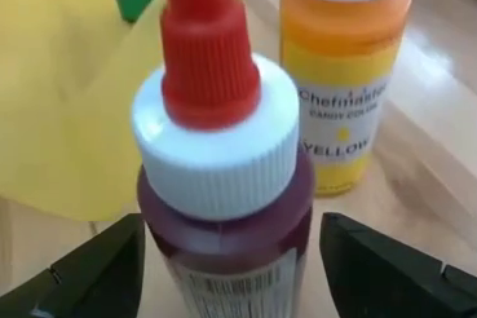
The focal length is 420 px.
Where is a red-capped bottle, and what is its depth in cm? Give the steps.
Location: (225, 179)
Edges: (141, 153), (298, 142)
Size in the image = √((298 - 141)² + (153 - 142)²) = 157 px
Physical size ≈ 2.5 cm
Distance = focal length · physical size / size in the image = 420 · 2.5 / 157 = 6.7 cm
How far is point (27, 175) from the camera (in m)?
0.190
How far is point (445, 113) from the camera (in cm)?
18.3
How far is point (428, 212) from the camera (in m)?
0.154
